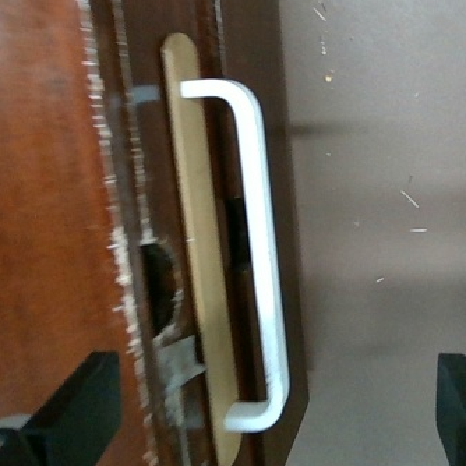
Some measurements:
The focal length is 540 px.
Operator: fingers to the white handle at (246, 417) how far
Report lengths in centimeters. Round it. Spell it out.
Robot: Eleven centimetres
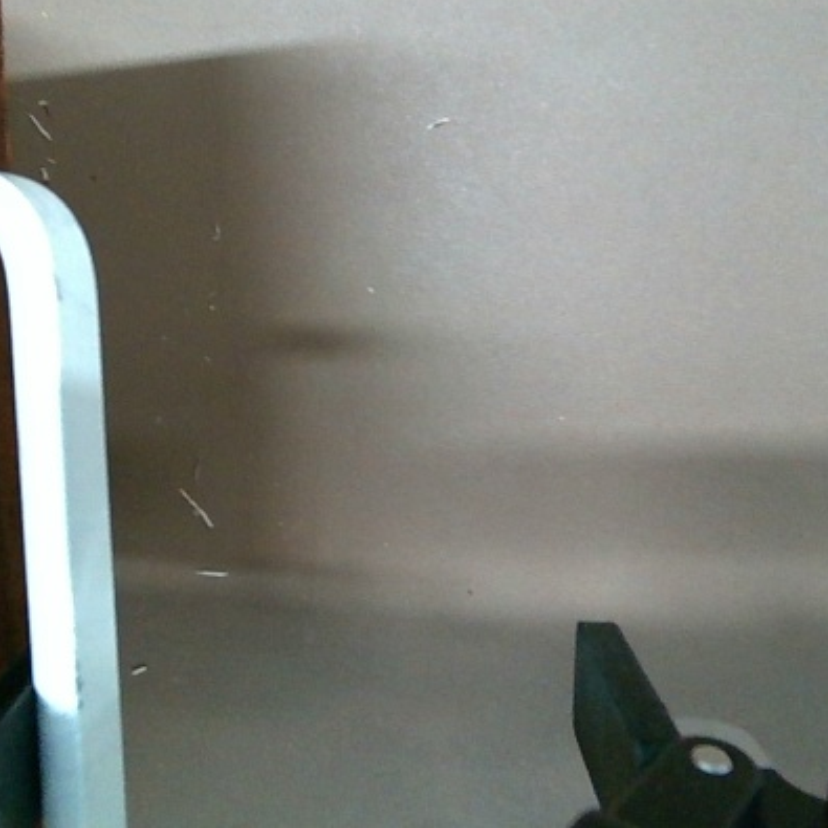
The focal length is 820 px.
Operator: fingers to the white handle at (32, 225) how far
Report lengths in centimeters. Round it. Spell it out.
Robot: Ten centimetres
